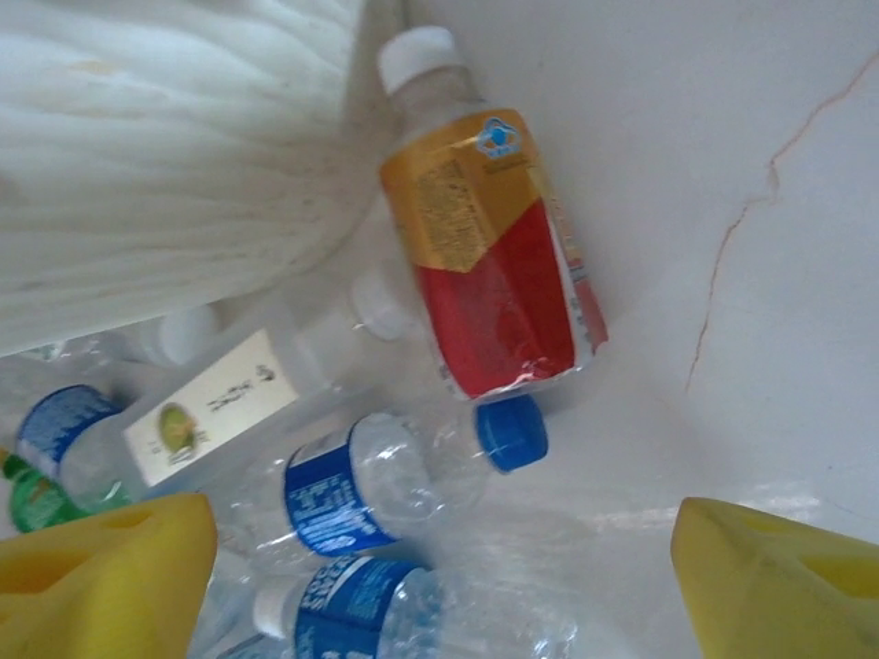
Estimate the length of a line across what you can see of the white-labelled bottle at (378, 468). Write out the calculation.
Real size ≈ 5.2 cm
Endpoints: (365, 417), (398, 539)
Apparent size = √((398 - 365)² + (539 - 417)²) = 126 px
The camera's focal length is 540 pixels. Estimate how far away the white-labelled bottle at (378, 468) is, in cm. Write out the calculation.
Depth = focal length · real size / apparent size = 540 · 5.2 / 126 = 22.3 cm
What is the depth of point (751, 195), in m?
0.19
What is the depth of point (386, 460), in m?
0.22
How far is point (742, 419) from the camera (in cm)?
20.1
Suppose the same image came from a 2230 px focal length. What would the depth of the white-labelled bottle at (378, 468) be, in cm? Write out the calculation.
Depth = focal length · real size / apparent size = 2230 · 5.2 / 126 = 92.0 cm
